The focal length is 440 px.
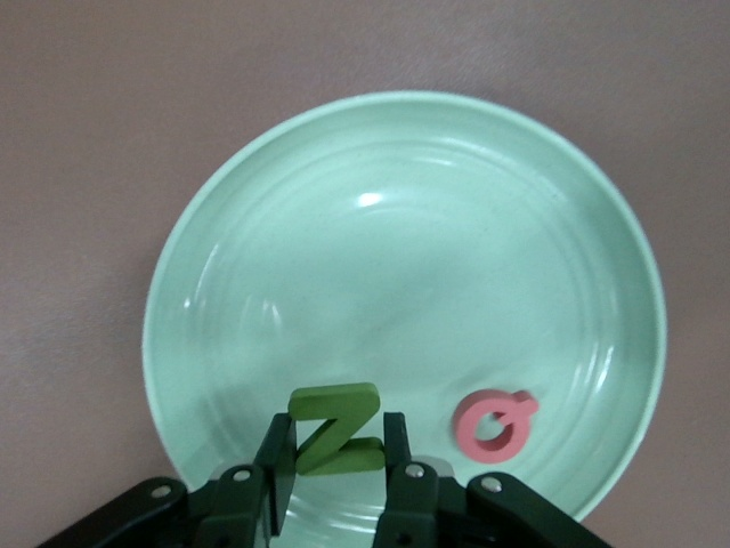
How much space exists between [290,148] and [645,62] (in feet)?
0.472

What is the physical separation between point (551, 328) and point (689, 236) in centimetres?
7.1

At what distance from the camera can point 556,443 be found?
193 millimetres

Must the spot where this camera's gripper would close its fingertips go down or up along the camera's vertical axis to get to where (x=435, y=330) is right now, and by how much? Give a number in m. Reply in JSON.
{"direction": "up", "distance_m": 0.037}

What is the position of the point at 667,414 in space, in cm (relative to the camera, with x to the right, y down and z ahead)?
(13.8, 6.4, 20.1)

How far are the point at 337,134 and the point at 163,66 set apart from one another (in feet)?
0.245

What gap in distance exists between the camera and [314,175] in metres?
0.170

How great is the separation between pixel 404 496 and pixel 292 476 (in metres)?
0.059

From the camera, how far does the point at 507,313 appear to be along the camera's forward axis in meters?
0.187

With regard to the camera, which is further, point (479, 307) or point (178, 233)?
point (479, 307)

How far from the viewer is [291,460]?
0.148m

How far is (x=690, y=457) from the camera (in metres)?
0.205

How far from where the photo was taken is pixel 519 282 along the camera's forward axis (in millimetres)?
185

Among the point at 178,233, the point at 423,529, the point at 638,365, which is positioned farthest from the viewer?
the point at 638,365

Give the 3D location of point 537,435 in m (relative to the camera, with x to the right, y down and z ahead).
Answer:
(0.076, 0.071, 0.195)

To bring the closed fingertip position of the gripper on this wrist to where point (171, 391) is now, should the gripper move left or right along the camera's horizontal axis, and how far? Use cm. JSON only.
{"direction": "left", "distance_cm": 6.6}

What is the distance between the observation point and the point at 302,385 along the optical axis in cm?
19.1

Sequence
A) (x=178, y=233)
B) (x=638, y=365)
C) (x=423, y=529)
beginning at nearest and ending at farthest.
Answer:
(x=423, y=529) → (x=178, y=233) → (x=638, y=365)

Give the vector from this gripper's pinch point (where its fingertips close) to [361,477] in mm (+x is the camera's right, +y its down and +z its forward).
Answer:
(8, 31, 34)

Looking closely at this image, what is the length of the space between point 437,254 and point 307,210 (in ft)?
0.182

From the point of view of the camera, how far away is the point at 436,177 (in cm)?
17.4

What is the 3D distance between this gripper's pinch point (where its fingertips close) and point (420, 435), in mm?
49

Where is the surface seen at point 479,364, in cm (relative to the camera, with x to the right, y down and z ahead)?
(4.8, 3.8, 19.1)

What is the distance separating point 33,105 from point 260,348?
130 millimetres

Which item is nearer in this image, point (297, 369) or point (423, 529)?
point (423, 529)

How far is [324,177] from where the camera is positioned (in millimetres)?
171
